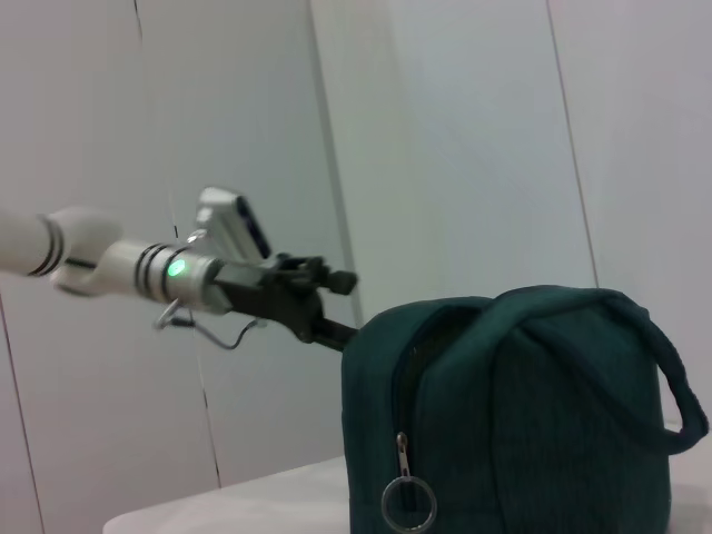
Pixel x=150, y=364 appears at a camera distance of 1.46 m.
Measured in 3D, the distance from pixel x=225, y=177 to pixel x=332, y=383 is 0.52 m.
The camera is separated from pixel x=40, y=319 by 1.42 m.
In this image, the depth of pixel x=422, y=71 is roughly 1.06 m.
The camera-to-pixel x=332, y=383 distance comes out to 1.53 m.
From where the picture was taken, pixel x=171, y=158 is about 1.48 m away.
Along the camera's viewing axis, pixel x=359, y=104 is 1.32 m out.
